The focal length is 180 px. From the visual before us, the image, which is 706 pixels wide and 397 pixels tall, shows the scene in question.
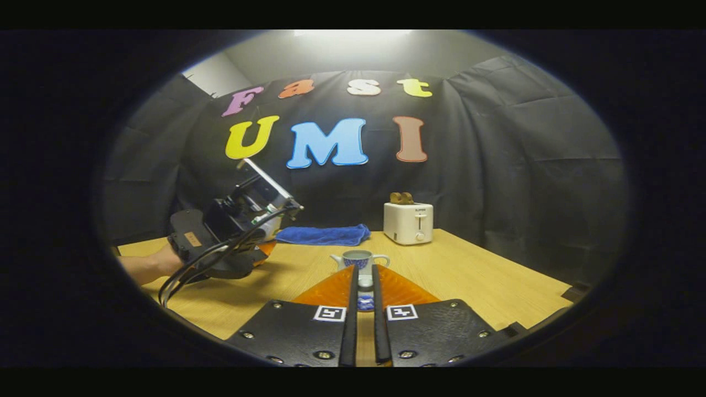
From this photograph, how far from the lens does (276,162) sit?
2.419 feet

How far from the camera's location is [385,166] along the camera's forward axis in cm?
72.8

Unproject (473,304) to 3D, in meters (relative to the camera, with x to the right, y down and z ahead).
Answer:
(0.182, 0.175, 0.172)

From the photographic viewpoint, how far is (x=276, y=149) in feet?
2.419

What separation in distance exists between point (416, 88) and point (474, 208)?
79.6 centimetres

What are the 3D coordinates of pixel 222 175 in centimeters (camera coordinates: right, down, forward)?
(-71.2, -17.0, 72.6)

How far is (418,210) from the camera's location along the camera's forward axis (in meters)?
0.506

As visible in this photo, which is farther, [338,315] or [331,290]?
[331,290]

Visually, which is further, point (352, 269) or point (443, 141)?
point (443, 141)

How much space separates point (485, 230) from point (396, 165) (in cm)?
50.3

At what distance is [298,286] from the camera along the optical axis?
0.925 feet

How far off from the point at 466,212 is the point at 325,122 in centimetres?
78.5

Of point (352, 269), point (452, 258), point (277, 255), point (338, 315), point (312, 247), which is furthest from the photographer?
point (312, 247)

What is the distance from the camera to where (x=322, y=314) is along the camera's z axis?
0.065m

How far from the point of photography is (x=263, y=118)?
2.447ft

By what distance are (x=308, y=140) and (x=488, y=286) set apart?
855mm

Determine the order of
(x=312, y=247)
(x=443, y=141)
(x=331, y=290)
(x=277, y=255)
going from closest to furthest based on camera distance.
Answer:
(x=331, y=290) < (x=277, y=255) < (x=312, y=247) < (x=443, y=141)

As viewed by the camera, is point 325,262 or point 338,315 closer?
point 338,315

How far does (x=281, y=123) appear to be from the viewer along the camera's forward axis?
29.25 inches

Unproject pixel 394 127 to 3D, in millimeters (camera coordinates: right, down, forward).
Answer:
(189, -402, 727)

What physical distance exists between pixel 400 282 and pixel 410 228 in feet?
1.410

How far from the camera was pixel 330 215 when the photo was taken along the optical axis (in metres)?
0.748

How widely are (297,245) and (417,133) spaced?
74.8 centimetres
